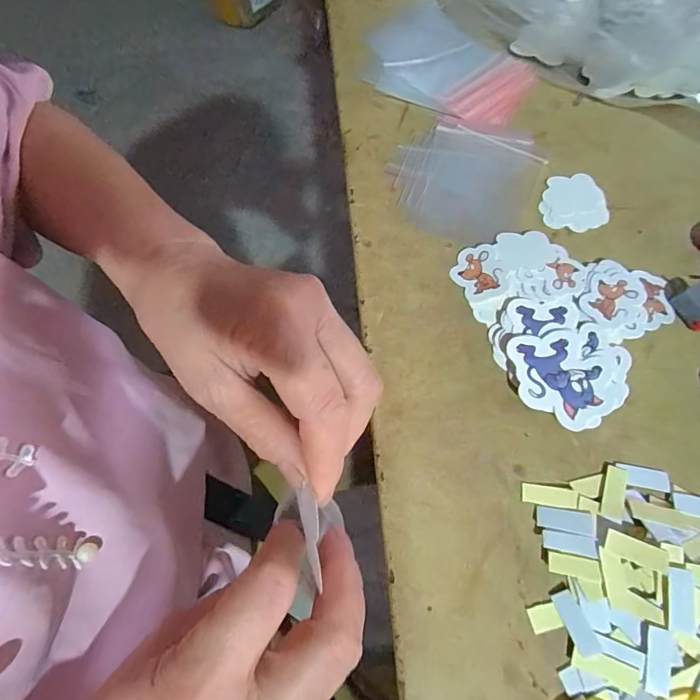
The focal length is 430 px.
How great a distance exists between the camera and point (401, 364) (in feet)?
0.88

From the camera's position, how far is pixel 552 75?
0.34m

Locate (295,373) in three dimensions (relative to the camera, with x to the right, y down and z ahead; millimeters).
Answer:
(-20, 9, 161)

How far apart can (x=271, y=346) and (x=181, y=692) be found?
0.12 m

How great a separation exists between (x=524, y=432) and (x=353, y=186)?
0.670ft

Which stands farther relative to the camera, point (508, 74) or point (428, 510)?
point (508, 74)

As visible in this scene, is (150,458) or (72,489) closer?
(72,489)

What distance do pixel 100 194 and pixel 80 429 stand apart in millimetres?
130

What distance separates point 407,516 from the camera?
0.783ft

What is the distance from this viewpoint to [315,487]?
0.17 m

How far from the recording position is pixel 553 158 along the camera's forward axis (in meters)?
0.32

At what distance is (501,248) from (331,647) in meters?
0.24

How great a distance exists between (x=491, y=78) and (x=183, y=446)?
373mm

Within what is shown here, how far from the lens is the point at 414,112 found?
0.34 m

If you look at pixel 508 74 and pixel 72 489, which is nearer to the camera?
pixel 72 489

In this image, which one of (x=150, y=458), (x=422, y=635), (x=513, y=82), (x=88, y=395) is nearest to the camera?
(x=422, y=635)

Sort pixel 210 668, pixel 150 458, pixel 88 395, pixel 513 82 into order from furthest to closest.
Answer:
1. pixel 513 82
2. pixel 150 458
3. pixel 88 395
4. pixel 210 668

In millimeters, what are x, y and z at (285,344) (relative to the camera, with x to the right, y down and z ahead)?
(-24, -2, 162)

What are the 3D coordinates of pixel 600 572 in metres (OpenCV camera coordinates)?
(0.127, 0.112, 0.218)

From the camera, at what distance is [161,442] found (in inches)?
12.46

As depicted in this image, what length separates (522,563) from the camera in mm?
228

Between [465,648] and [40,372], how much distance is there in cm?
26.0

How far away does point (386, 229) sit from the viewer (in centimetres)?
30.3
